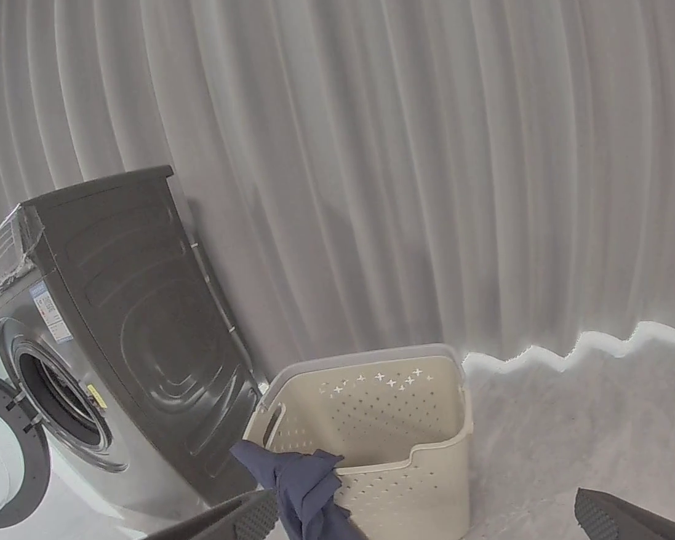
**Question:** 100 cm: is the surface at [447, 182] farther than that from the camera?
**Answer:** no

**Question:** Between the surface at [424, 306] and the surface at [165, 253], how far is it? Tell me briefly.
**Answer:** 69.4 cm or so.

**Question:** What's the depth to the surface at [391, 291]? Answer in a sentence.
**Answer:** The surface at [391, 291] sits about 92.3 cm away.

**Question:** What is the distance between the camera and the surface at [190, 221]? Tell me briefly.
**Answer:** Close to 88.6 cm.

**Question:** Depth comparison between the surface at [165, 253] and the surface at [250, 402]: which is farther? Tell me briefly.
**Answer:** the surface at [250, 402]

